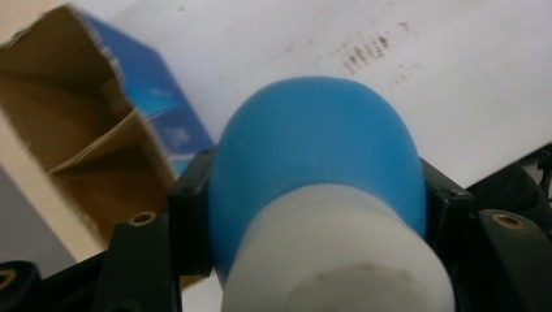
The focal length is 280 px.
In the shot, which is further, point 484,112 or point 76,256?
point 76,256

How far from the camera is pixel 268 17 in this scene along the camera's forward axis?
365mm

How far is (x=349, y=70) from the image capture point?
37.4 cm

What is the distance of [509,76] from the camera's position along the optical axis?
372 mm

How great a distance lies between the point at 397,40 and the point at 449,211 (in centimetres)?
35.4

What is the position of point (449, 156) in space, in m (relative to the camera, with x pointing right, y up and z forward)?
(0.245, -0.002, 0.391)

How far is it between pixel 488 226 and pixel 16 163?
54.4 cm

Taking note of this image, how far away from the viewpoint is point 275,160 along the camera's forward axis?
73 millimetres

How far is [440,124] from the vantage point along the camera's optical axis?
384 mm

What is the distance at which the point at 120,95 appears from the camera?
0.379 metres

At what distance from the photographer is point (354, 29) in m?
0.365

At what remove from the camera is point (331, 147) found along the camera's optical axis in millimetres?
73

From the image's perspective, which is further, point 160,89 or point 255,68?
point 255,68

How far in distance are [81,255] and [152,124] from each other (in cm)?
32.5

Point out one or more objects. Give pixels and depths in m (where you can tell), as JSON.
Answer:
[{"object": "white cap", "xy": [337, 254]}, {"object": "bottle", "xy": [313, 142], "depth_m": 0.073}, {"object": "open box", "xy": [78, 130], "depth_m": 0.297}]

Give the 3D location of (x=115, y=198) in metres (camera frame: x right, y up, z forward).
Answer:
(-0.166, -0.045, 0.292)

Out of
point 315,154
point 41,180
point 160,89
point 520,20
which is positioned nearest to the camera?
point 315,154

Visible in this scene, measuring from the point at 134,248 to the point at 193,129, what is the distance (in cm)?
29.0
